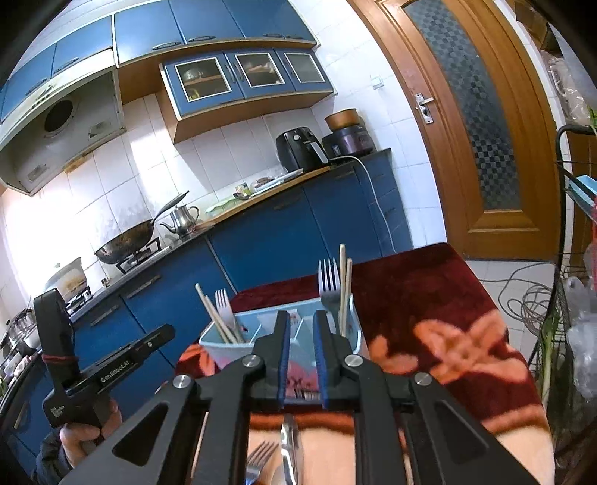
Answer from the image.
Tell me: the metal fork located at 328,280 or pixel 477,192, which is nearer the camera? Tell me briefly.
Looks like the metal fork located at 328,280.
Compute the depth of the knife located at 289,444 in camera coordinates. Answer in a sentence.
I'd estimate 0.182m.
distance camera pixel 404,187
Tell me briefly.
Roughly 1.383m from the viewpoint.
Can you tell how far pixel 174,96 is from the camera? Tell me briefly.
Somewhere near 0.760m.
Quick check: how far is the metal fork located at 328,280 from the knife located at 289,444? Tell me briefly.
Around 0.187m, point to point.
